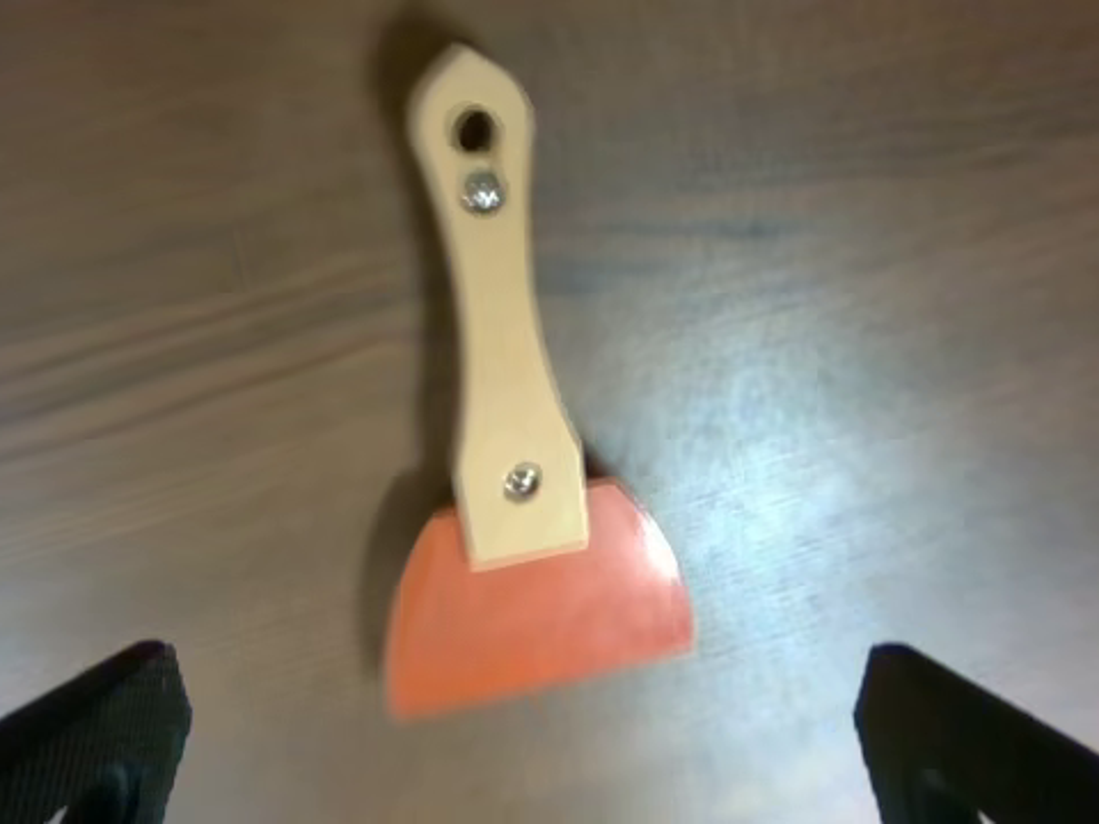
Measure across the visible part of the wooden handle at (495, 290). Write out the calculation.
Physical span ≈ 12.9 cm
Endpoints: (466, 49), (528, 556)
Span in the image = √((528 - 466)² + (556 - 49)²) = 511 px
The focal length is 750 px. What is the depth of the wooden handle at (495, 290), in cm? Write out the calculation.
Distance from the camera = focal length · physical span / span in the image = 750 · 12.9 / 511 = 18.9 cm
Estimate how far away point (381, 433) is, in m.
0.203
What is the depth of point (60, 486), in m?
0.192
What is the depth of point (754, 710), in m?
0.277
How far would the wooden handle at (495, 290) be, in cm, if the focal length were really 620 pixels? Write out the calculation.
Distance from the camera = focal length · physical span / span in the image = 620 · 12.9 / 511 = 15.7 cm
